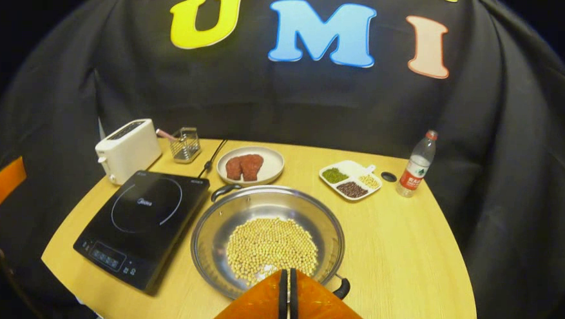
- the point at 278,220 to the point at 153,88 straight line (centimeters): 82.4
- camera-nearest of the point at 278,220 and the point at 260,70: point at 278,220
- estimated depth of the point at 401,292 (centimeters): 26.2
- the point at 153,88 depth (from camera) (centimeters): 73.7
